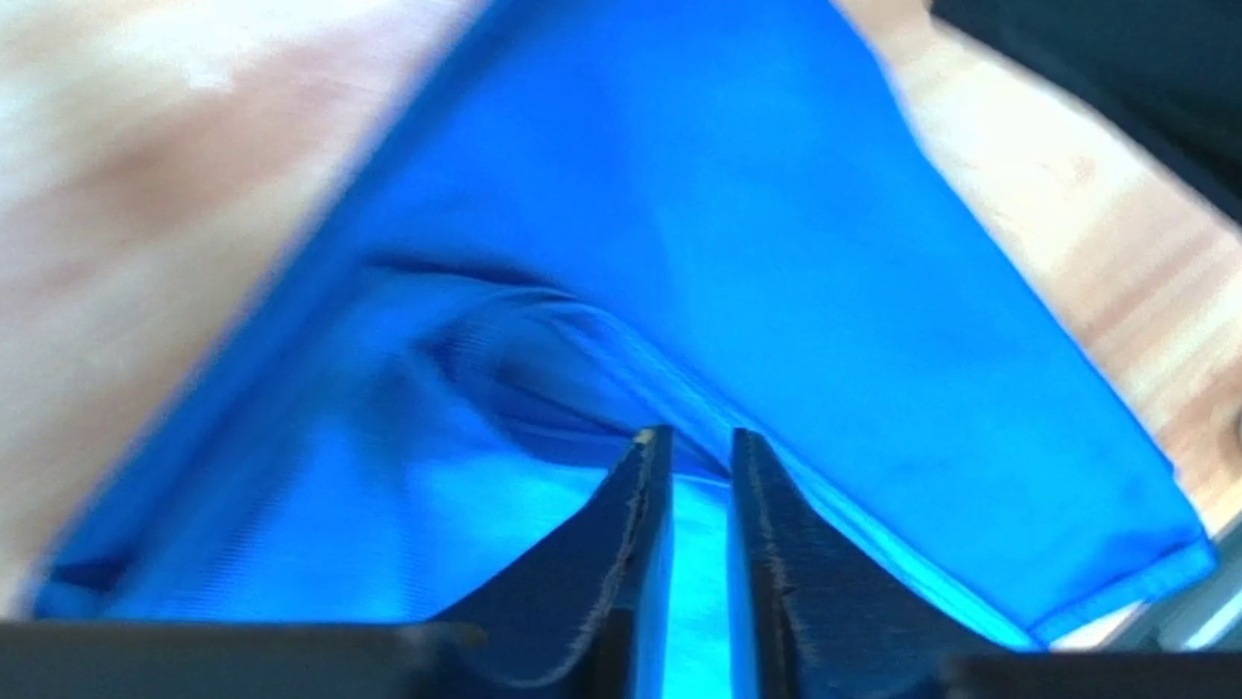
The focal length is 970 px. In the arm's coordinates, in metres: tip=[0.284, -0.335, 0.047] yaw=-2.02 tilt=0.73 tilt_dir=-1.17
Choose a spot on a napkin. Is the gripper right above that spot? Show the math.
Napkin: pixel (746, 190)
Going straight down, the gripper lands at: (605, 379)
Error right in the image ≈ 0.030 m
Error up in the image ≈ 0.031 m
Image right, in the arm's axes = (cos(yaw), sin(yaw)) = (cos(-2.02), sin(-2.02)) = (-0.434, -0.901)
Image up, in the arm's axes = (-sin(yaw), cos(yaw)) = (0.901, -0.434)
Move = error right × image right + error up × image up = 0.030 × (-0.434, -0.901) + 0.031 × (0.901, -0.434) = (0.015, -0.040) m
Target = tip + move = (0.284, -0.335) + (0.015, -0.040) = (0.299, -0.375) m
Length of the move = √(0.015² + (-0.040)²) = 0.043 m
Lined up (within 0.02 m)? 0.043 ≥ 0.02, so no
